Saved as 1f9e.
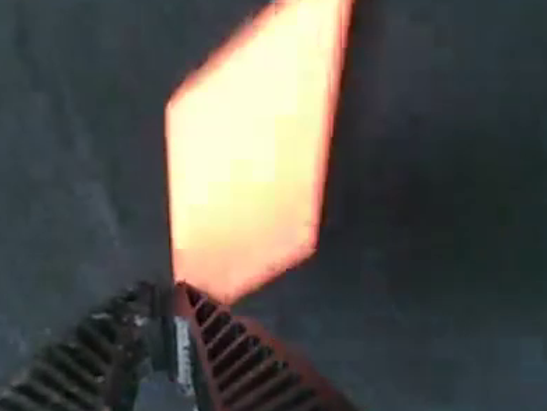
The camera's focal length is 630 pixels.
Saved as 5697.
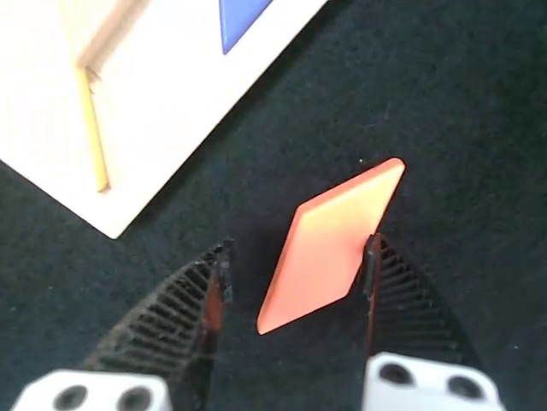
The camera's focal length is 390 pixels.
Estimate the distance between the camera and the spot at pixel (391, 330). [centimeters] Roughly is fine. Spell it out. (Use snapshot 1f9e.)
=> fourteen centimetres
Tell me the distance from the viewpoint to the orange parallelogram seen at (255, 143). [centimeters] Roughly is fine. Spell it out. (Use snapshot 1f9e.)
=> eleven centimetres
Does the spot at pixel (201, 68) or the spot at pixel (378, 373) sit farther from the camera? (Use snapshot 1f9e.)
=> the spot at pixel (378, 373)
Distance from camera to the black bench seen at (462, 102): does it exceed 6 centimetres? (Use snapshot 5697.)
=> yes
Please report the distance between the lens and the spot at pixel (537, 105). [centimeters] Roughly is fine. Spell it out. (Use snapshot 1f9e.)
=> eleven centimetres
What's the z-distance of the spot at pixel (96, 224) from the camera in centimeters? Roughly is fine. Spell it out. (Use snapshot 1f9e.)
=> twelve centimetres
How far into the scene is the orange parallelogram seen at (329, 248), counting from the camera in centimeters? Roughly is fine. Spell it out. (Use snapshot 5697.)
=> thirteen centimetres
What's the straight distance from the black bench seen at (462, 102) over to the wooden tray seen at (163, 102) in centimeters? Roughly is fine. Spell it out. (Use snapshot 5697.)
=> nine centimetres
